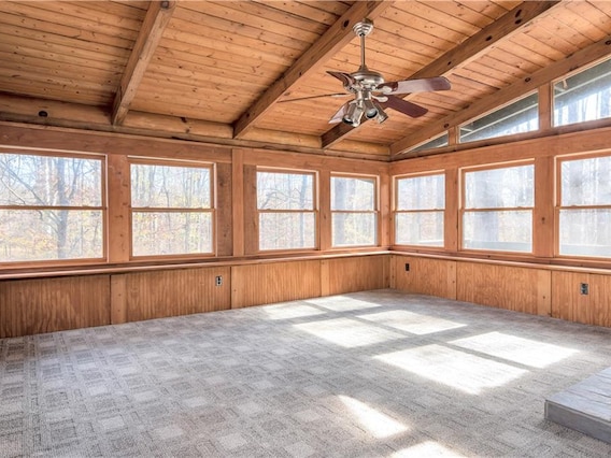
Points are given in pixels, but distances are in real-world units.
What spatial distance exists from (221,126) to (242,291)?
2.44 m

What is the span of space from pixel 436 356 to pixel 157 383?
2.48 meters

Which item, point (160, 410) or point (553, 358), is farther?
point (553, 358)

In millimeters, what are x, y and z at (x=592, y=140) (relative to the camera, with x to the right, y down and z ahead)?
(3507, -1086, 5026)

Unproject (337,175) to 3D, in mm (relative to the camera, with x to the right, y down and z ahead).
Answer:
(552, -927, 7104)

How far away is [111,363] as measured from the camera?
3.68 meters

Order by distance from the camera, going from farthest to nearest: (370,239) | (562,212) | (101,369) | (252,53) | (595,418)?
(370,239) → (562,212) → (252,53) → (101,369) → (595,418)

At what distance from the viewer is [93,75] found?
14.6 ft

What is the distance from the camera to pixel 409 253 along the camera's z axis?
287 inches

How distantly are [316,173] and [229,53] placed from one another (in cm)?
281

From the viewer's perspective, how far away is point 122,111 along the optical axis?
475 cm

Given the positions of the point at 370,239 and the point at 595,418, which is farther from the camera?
the point at 370,239

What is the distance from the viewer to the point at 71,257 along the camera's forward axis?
4.92m

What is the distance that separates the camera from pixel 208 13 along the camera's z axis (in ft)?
12.3

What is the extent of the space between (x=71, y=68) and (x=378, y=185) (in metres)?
5.14

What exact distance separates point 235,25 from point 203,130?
2010 mm

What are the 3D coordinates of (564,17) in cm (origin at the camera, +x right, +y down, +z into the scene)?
(280, -229, 444)

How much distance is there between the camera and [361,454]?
7.37ft

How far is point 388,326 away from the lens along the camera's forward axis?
16.2 feet

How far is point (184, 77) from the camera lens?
471 centimetres

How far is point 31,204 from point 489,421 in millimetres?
5061

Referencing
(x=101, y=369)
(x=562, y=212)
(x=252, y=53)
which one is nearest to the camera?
(x=101, y=369)
